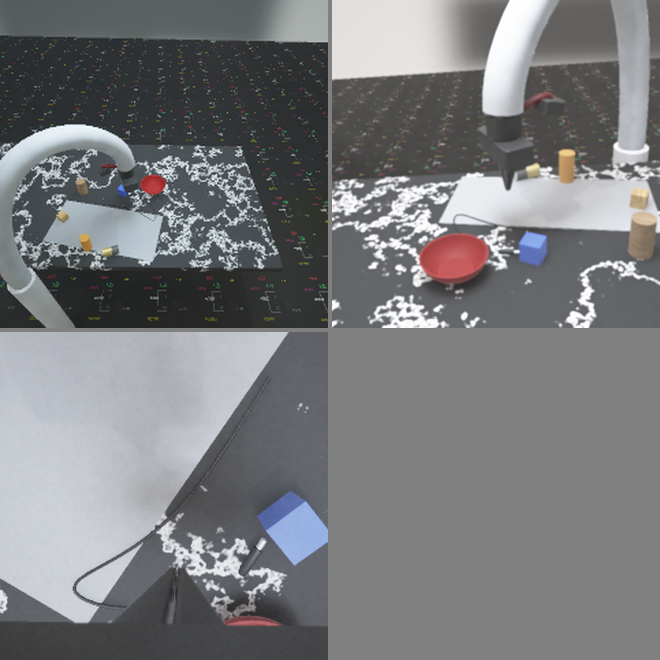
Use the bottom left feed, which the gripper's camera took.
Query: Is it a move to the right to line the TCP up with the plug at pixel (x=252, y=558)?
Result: Yes.
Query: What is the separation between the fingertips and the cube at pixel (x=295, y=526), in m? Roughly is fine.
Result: 0.10 m.
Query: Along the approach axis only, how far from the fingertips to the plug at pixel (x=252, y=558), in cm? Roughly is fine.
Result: 8 cm.
